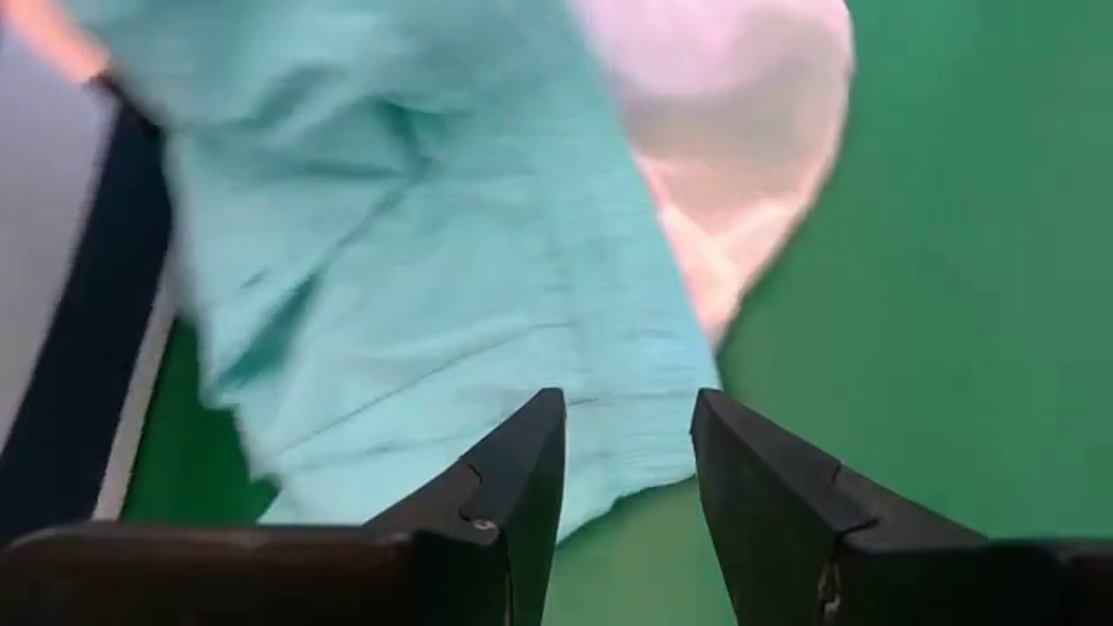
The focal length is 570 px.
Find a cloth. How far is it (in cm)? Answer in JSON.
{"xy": [430, 268], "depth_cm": 25.7}
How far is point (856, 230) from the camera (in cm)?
23.6
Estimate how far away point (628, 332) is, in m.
0.228
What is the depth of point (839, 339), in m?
0.224
